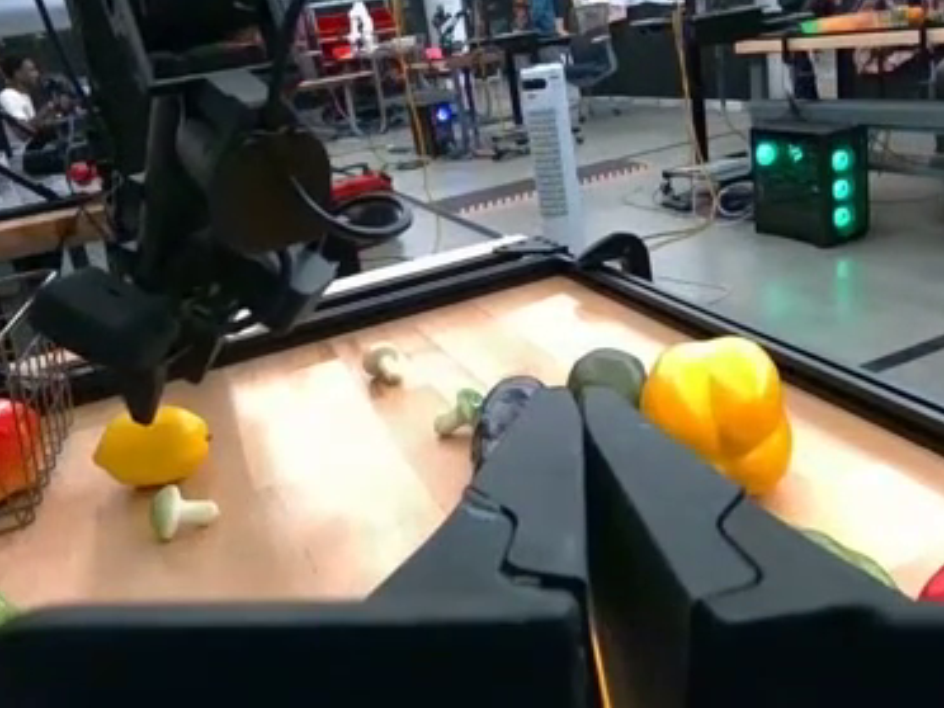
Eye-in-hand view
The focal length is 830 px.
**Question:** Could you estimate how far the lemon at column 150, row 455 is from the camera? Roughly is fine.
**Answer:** 21 inches

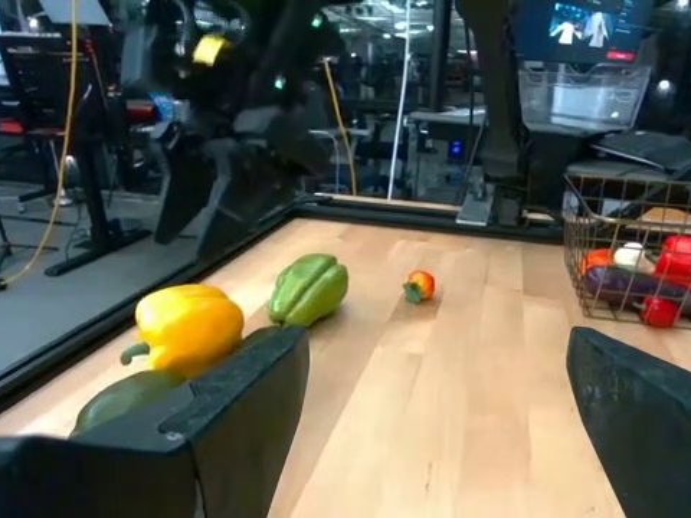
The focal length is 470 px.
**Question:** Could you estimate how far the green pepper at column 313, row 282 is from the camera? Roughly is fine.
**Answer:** 18 inches

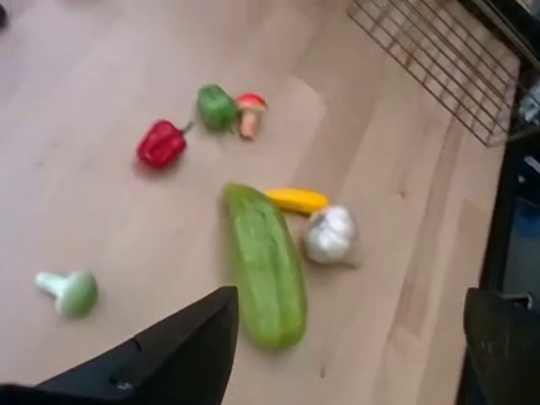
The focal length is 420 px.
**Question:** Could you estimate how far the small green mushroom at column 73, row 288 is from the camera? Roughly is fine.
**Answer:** 10 inches

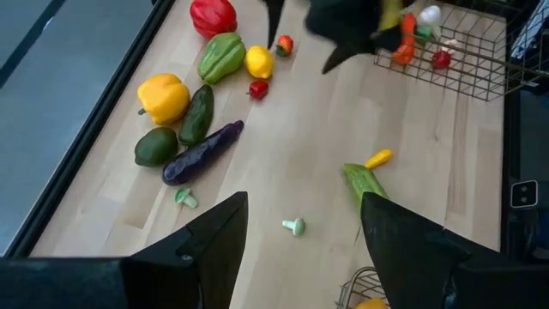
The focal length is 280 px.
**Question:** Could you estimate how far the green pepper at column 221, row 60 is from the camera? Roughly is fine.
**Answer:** 20 inches

